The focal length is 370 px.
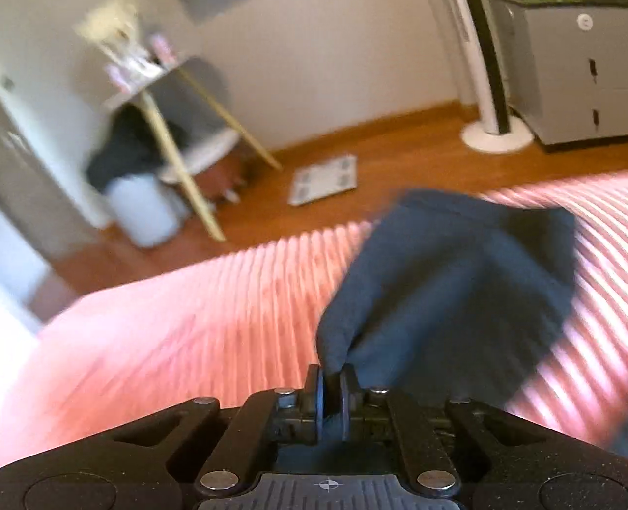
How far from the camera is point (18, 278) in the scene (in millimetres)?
2380

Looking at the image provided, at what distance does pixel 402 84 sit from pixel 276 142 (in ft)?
2.233

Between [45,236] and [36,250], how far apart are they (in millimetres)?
251

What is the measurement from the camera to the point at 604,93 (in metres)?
0.912

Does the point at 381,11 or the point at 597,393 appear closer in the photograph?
the point at 597,393

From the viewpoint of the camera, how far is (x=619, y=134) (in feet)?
3.194

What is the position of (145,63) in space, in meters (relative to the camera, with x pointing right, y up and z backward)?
(-0.685, 0.791, -1.236)

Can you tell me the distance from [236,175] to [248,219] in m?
0.269

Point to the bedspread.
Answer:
(179, 323)

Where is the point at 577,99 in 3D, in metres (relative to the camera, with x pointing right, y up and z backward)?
(0.905, 0.578, -0.963)

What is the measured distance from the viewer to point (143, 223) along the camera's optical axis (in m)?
1.706

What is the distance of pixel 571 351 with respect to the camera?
6.30 inches

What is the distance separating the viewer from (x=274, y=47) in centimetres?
146.4

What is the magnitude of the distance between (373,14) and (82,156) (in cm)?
189.3

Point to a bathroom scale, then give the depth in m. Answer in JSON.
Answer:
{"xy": [324, 178], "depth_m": 1.521}

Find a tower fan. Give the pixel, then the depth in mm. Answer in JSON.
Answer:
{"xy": [489, 58], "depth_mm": 1075}

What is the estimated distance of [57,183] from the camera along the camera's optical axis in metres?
2.150

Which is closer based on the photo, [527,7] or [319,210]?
[527,7]

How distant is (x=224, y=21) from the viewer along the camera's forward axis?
1385 mm

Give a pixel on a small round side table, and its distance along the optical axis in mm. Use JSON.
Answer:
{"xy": [149, 80], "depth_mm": 1208}

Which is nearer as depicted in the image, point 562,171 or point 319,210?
point 562,171
